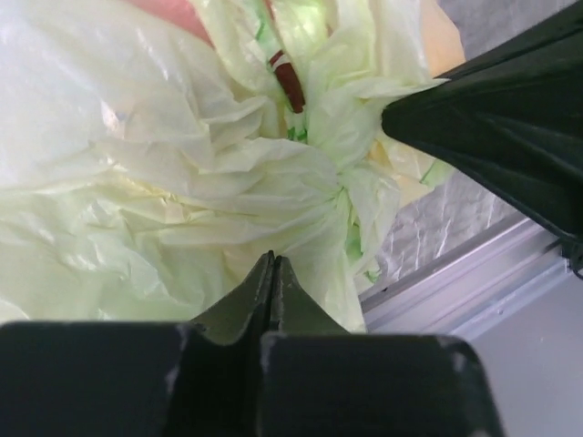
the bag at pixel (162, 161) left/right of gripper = left
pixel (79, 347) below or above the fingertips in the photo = below
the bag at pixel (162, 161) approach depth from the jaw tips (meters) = 0.02
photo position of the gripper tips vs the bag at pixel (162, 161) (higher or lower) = lower
